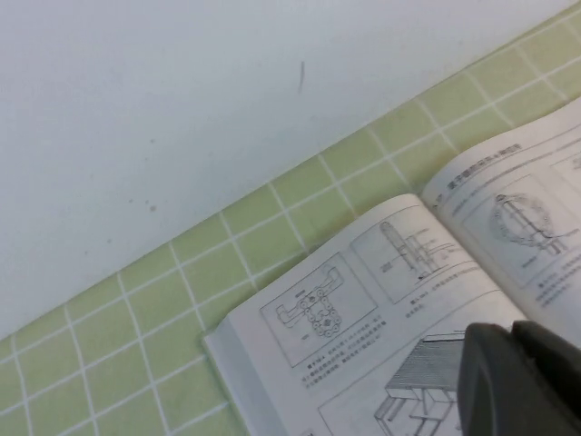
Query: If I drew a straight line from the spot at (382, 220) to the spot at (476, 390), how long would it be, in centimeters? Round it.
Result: approx. 32 cm
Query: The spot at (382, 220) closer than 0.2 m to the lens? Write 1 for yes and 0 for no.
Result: 0
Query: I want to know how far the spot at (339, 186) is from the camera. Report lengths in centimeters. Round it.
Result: approx. 47 cm
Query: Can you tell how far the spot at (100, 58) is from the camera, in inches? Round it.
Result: approx. 13 in
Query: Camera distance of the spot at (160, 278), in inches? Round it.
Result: approx. 18 in
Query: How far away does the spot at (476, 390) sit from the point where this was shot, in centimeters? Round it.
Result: approx. 10 cm
